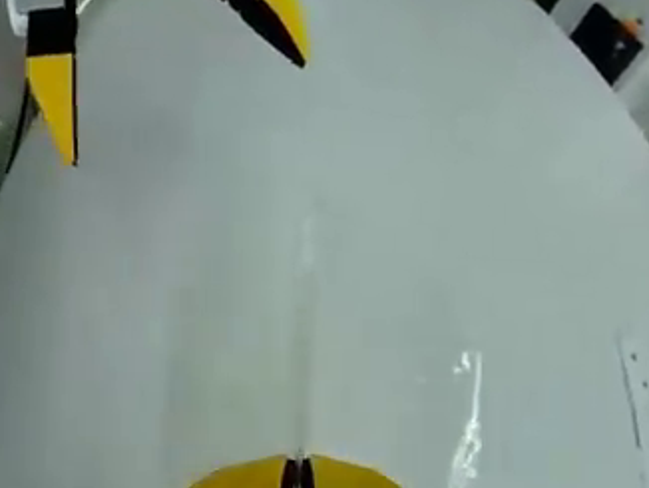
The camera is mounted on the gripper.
> Estimate, in the real 3D scene, the distance from the surface at 399,357 to the surface at 496,114.
~400 millimetres
> I need to know: is the surface at 399,357 over 700 millimetres from the camera?
nope
> how far away is the surface at 542,136 from the surface at 456,46
~199 millimetres
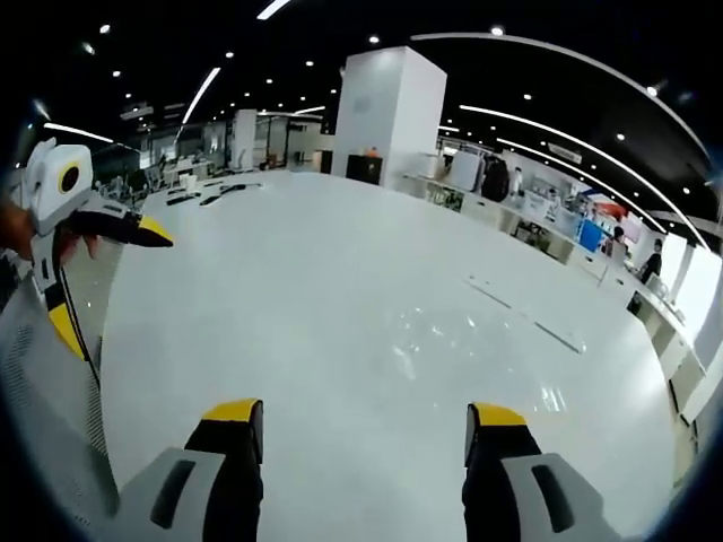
> Estimate, in the real 3D scene, the distance from the surface at 379,350 to the surface at 330,107.
~3689 millimetres
> I need to know: is the surface at 447,372 over 140 millimetres from the camera?
yep
> how far away is the surface at 447,372 from the surface at 307,132
~7106 millimetres
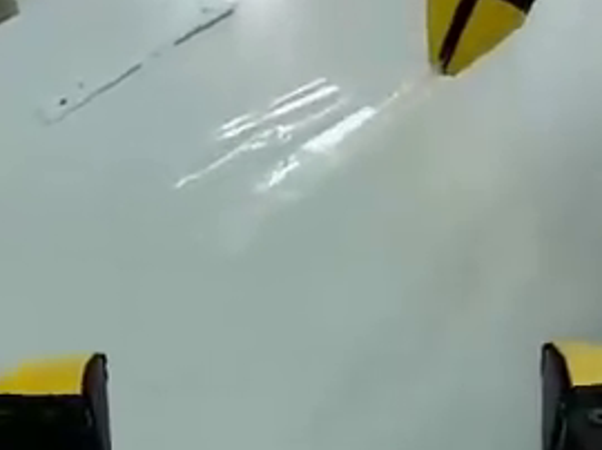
> Estimate, in the real 3D scene, the distance from the surface at 433,317 to the surface at 273,241.
~112 millimetres
> I need to know: is the surface at 505,366 over 510 millimetres from the camera?
nope
> how far away is the surface at 39,47 from the surface at 556,439
~830 millimetres
